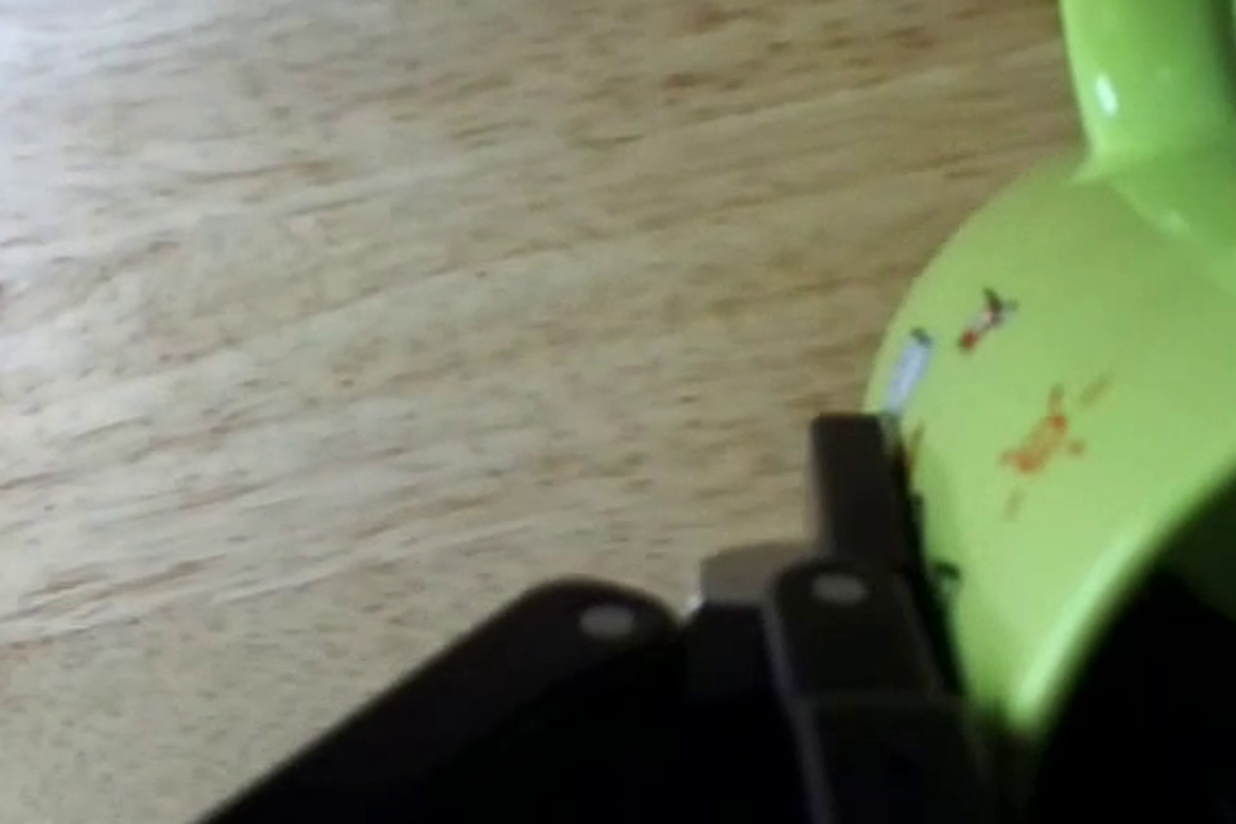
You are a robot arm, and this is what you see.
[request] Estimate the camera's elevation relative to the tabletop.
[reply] 8.2 in.
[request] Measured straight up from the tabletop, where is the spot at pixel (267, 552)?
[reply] 0.0 in.
